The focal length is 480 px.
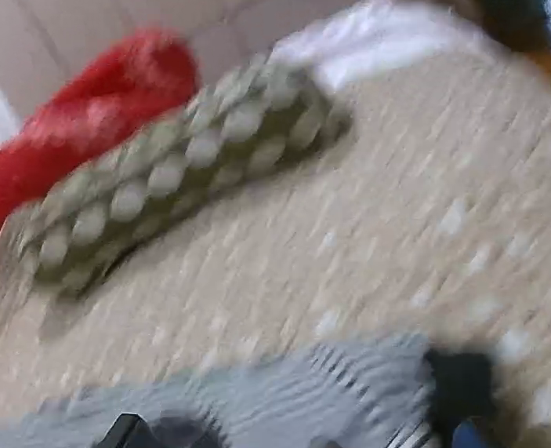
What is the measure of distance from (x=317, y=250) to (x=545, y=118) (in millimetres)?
205

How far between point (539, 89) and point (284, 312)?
308 millimetres

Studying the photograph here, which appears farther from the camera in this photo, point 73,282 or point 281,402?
point 73,282

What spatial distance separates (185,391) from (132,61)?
1252 millimetres

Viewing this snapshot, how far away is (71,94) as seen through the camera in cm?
119.9

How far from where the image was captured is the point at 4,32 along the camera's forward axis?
2111mm

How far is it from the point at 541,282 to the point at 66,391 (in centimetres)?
35.7

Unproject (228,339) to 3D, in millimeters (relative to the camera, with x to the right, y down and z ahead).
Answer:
(-31, 74, 303)

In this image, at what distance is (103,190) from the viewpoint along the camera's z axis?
504 millimetres

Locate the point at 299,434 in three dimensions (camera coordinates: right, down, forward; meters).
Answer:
(0.009, 0.080, 0.171)

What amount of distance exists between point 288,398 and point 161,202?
0.351 metres

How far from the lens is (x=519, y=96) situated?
0.373m

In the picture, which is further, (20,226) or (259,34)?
(259,34)

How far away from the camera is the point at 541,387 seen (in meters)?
0.162

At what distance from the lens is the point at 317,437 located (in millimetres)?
164

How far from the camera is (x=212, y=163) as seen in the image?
489 millimetres

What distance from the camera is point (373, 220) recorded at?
0.325m

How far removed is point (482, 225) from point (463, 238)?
0.047 ft

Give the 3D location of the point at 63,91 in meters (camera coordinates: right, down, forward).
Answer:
(-0.580, -0.377, 1.200)

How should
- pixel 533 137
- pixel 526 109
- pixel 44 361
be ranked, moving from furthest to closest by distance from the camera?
pixel 44 361
pixel 526 109
pixel 533 137

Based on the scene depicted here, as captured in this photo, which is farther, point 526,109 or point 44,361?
point 44,361

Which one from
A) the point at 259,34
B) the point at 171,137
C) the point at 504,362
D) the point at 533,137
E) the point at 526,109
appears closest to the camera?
the point at 504,362

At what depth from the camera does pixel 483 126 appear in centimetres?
34.5
